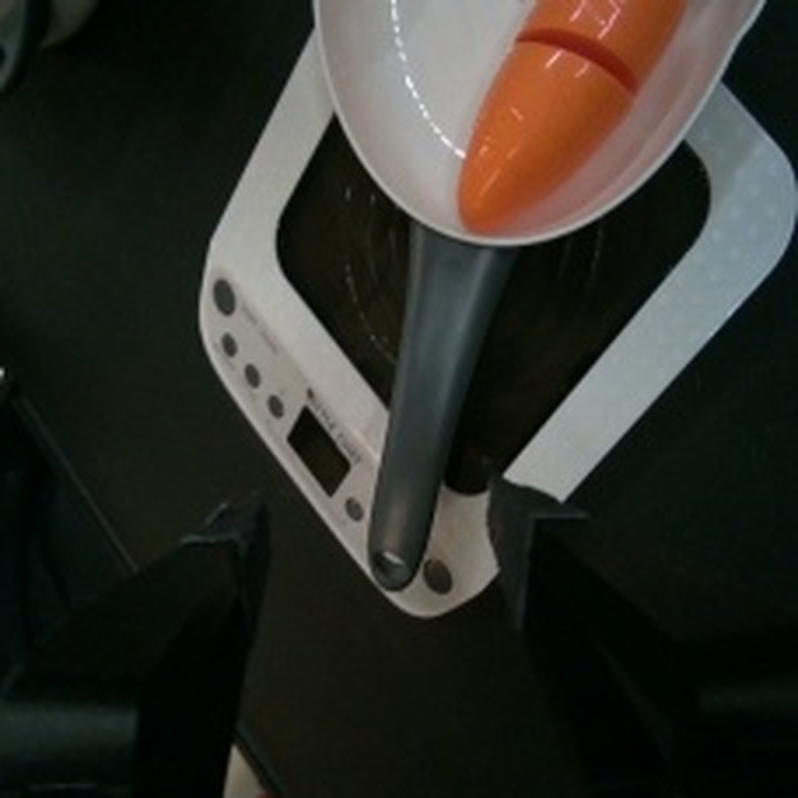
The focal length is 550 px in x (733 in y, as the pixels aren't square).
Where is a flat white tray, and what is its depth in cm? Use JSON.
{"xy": [281, 334], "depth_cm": 23.7}
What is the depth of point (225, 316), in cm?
25.2
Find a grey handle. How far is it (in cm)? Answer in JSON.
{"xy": [442, 355], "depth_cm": 17.9}
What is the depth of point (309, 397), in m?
0.239
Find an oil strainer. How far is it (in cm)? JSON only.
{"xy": [428, 89], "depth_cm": 18.6}
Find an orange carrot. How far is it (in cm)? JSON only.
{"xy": [568, 110], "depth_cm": 14.8}
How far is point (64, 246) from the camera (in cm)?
30.3
